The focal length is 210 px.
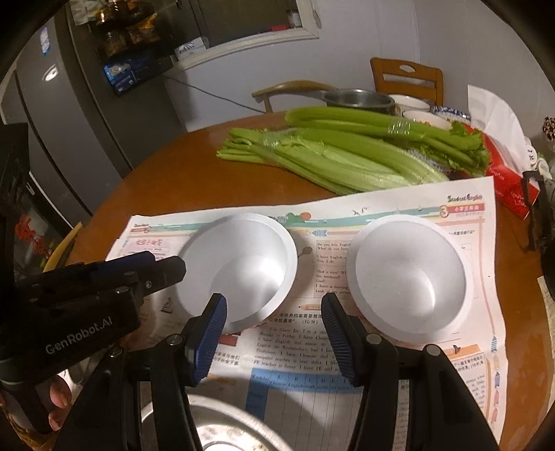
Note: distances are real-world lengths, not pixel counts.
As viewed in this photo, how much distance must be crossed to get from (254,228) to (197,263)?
2.46 inches

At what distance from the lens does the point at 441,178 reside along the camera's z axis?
163mm

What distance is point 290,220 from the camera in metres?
0.251

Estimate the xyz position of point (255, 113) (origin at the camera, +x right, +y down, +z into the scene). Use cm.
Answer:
(-12.4, -78.7, 113.3)

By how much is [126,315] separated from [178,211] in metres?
0.279

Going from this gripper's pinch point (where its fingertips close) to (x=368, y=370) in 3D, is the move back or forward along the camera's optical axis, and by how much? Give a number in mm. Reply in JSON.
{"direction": "back", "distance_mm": 68}

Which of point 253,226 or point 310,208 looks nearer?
point 253,226

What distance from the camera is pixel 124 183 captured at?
474 mm

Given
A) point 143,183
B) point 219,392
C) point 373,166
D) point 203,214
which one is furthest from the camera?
point 143,183

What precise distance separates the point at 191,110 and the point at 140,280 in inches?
54.55

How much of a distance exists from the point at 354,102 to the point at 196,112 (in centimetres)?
110.7

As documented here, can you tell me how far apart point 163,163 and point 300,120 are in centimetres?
35.5

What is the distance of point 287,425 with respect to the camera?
0.119 metres

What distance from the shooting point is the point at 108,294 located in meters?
0.065

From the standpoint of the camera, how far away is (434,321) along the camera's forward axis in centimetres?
12.4

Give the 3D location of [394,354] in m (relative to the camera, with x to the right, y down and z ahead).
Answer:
(0.045, 0.042, 0.063)

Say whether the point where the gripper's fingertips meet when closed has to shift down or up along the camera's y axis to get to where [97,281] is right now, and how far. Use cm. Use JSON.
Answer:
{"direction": "up", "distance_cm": 1.7}

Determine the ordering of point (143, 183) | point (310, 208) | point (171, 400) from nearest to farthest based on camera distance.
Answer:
point (171, 400)
point (310, 208)
point (143, 183)

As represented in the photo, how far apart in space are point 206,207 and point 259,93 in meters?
1.046

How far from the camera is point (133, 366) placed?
0.060m

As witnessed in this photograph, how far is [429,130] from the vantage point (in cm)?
19.5

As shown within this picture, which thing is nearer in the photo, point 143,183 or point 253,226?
point 253,226

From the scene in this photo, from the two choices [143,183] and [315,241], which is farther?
[143,183]

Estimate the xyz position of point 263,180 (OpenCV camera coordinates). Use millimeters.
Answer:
(-18, -94, 317)

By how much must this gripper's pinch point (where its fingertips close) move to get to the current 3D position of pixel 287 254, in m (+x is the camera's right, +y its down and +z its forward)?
(0.008, -0.027, 0.028)

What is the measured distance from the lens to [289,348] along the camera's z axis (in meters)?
0.161

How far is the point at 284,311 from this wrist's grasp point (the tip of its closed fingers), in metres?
0.061
